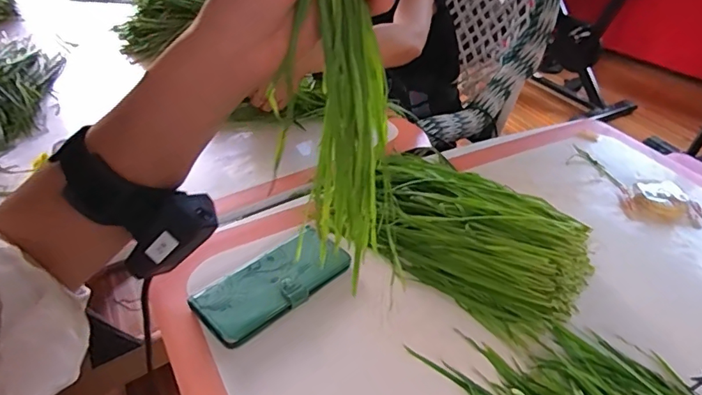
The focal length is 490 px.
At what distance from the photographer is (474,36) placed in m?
1.33

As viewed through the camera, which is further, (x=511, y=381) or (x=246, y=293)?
(x=246, y=293)

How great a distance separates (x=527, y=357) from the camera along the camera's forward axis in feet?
1.55

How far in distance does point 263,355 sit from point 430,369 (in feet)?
0.52

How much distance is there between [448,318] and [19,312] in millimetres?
369

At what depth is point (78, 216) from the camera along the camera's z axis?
1.065 feet

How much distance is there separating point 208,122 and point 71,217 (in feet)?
0.35

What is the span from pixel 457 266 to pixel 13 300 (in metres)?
0.39

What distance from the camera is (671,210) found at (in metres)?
0.66

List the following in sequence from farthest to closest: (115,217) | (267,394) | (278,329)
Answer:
(278,329) → (267,394) → (115,217)

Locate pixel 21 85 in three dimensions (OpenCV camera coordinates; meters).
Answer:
(-0.515, -0.177, 0.789)

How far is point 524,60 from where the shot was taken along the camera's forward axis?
1.15 m

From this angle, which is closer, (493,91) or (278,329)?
(278,329)

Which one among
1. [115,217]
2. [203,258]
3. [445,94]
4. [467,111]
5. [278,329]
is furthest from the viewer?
[445,94]

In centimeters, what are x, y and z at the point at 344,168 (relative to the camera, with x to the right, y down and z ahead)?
(-0.5, -2.2, 37.2)

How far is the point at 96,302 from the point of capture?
1.42m

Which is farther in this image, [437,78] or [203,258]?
[437,78]

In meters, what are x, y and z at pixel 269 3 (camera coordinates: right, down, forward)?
(-0.045, -0.108, 0.273)

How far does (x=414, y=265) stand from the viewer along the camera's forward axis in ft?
1.83

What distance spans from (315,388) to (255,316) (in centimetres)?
9.0

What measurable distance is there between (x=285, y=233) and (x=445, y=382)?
0.25 metres

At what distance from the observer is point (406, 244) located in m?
0.56

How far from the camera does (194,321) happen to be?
503 mm
